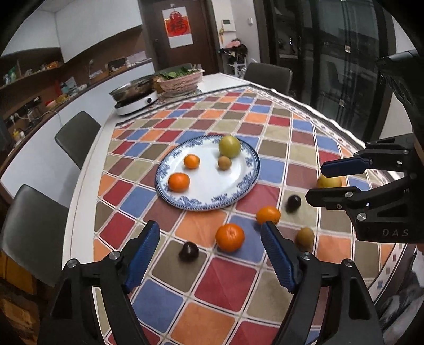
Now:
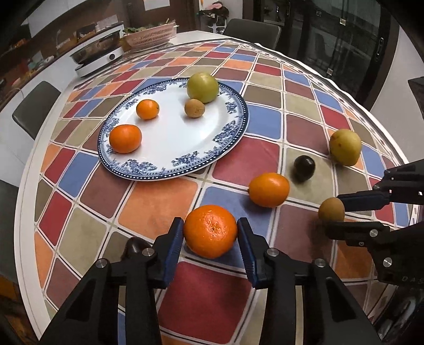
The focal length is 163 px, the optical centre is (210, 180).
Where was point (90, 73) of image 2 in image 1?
[130, 113]
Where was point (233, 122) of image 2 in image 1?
[250, 173]
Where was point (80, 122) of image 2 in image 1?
[133, 161]
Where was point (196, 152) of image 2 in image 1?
[226, 194]
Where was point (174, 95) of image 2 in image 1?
[209, 150]
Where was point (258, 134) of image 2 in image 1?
[266, 180]
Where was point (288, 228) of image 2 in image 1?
hidden
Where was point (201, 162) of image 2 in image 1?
[229, 200]
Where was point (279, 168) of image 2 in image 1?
[278, 203]
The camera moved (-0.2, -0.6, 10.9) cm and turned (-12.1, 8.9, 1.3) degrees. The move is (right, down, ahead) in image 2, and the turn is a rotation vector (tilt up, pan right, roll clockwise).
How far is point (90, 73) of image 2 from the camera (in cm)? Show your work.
Same point in image 1: (130, 113)
Lens distortion: too large to triangulate
Estimated depth ≈ 44.0 cm
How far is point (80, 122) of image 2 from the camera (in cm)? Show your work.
Same point in image 1: (133, 161)
Lens distortion: too large to triangulate
Estimated depth ≈ 24.7 cm
